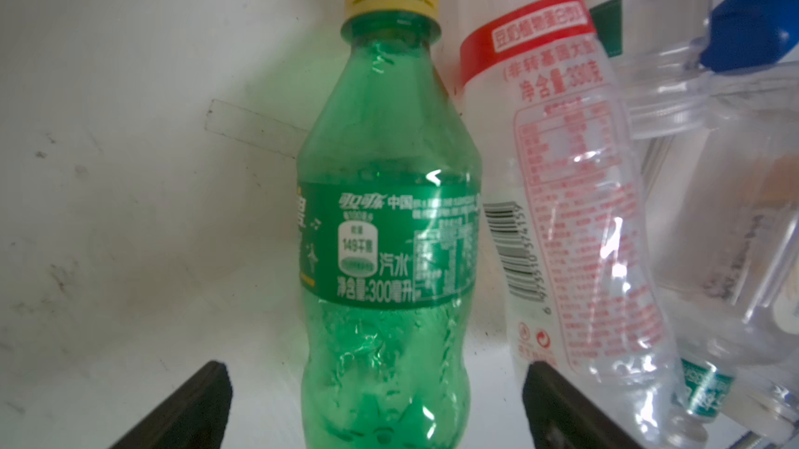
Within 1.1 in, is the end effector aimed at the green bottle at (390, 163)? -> nope
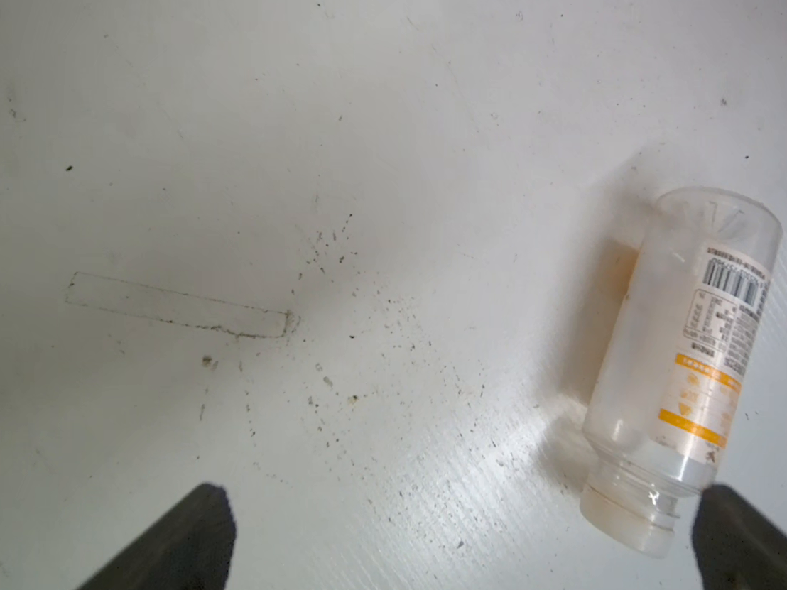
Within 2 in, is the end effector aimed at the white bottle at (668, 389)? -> nope
